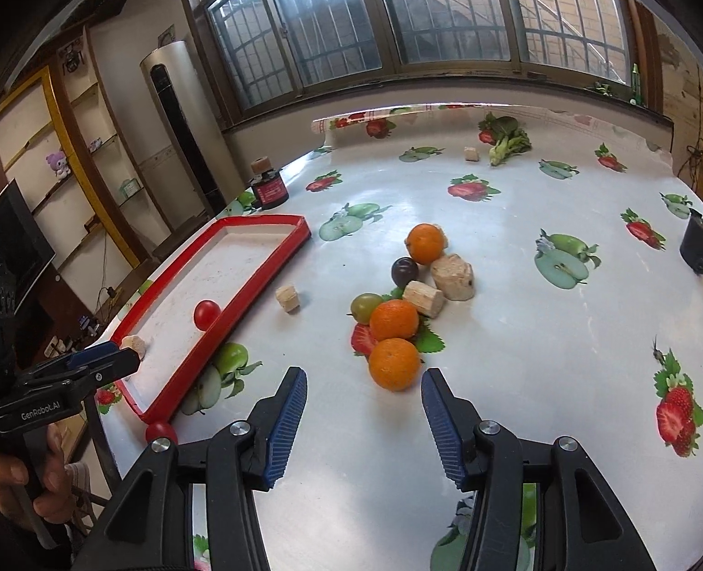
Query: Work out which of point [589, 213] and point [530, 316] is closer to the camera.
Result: point [530, 316]
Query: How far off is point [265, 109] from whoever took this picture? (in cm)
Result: ~168.8 cm
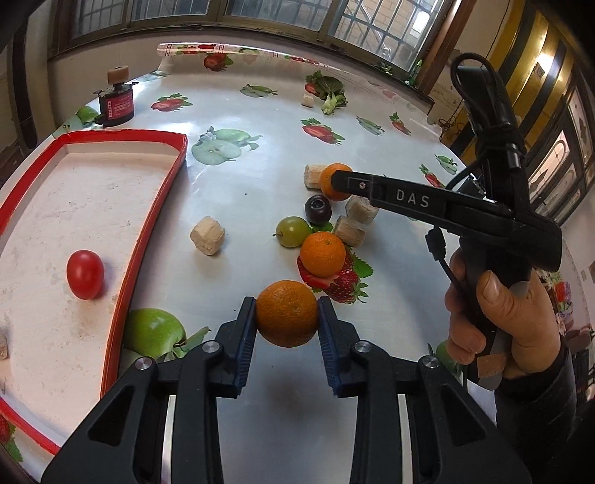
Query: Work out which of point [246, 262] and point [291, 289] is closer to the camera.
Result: point [291, 289]
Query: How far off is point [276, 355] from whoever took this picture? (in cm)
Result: ~14.1 cm
